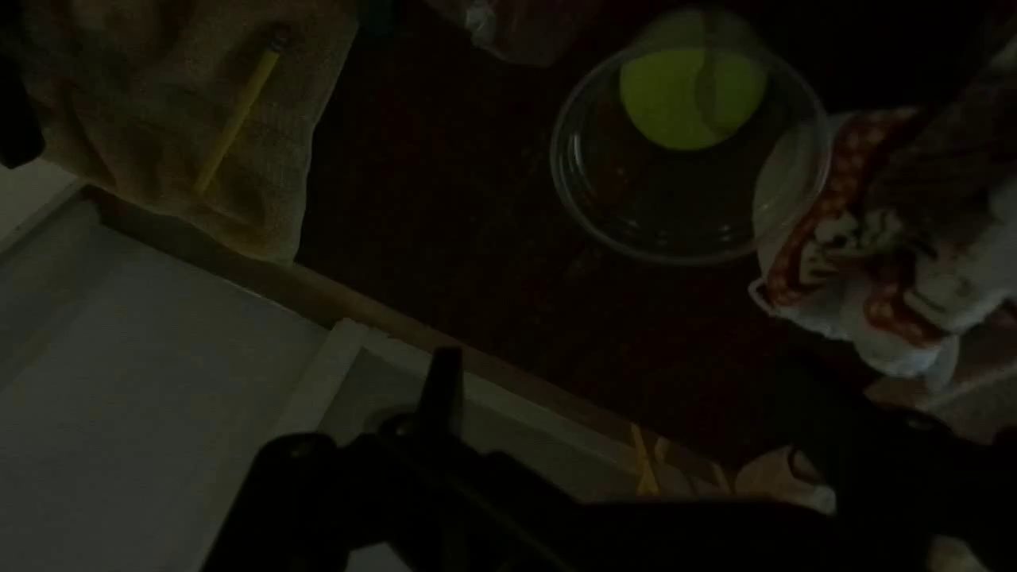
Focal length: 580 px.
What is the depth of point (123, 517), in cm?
145.3
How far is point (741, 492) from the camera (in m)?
0.537
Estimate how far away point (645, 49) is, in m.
0.271
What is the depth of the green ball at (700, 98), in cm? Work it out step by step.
True size ≈ 7.1 cm
Opposite edges: (620, 98), (762, 98)
Size in pixels = 762 − 620 = 142 px
Distance = focal length × true size ÷ size in pixels = 580 × 7.1 ÷ 142 = 29.0 cm
